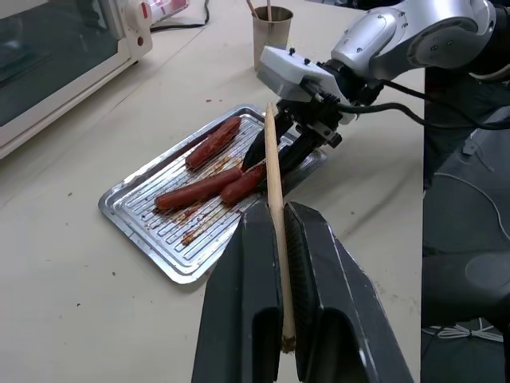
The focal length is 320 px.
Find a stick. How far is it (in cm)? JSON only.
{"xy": [275, 199], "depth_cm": 10.6}
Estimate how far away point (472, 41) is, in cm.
26.2
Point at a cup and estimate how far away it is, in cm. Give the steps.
Location: (272, 33)
Opposite edges: (253, 39), (287, 39)
Span in the image = 287 - 253 = 34 px
Actual span ≈ 5.0 cm
Distance = focal length · actual span / span in the image = 320 · 5.0 / 34 = 47.1 cm
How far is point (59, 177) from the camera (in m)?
0.34
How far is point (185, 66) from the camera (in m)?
0.50
